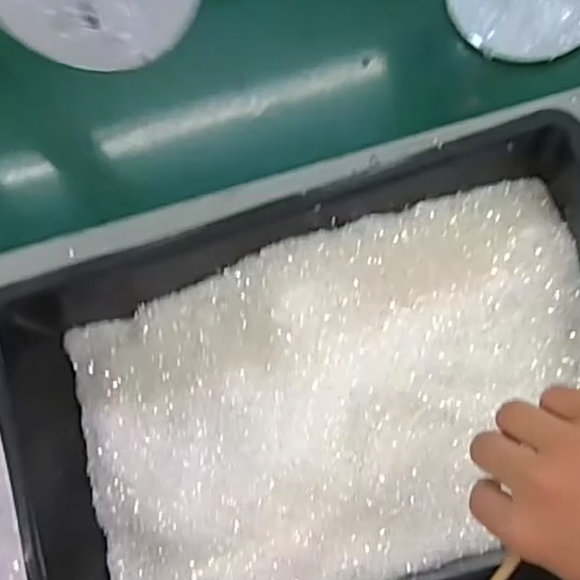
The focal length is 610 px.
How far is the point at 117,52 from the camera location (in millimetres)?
419

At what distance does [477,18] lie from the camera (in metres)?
0.52

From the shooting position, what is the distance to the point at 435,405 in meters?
0.41

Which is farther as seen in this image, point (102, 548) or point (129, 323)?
point (129, 323)

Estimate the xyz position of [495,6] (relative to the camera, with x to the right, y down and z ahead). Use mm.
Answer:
(169, -221, 514)

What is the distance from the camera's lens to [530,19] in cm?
50.6

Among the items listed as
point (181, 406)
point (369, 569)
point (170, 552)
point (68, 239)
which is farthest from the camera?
point (68, 239)

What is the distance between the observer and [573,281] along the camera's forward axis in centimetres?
40.1

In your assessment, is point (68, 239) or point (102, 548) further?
point (68, 239)

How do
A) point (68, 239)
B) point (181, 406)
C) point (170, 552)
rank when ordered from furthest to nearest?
point (68, 239) → point (181, 406) → point (170, 552)

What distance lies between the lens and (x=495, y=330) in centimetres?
41.1

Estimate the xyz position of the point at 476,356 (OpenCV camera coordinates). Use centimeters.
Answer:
(13.2, 4.9, 41.1)

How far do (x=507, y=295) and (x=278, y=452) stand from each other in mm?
192

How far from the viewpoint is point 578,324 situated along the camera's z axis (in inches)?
15.64

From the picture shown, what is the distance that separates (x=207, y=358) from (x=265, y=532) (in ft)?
0.47

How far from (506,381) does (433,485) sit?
89mm

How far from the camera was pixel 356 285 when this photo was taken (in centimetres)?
43.1

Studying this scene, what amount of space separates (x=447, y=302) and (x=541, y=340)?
2.80 inches

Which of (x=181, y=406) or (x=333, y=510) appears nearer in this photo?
(x=333, y=510)

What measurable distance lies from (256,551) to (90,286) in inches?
9.38

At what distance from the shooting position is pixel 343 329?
0.43 metres

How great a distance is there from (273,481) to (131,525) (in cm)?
12.1

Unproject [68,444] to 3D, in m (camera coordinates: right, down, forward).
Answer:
(-0.161, 0.119, 0.466)
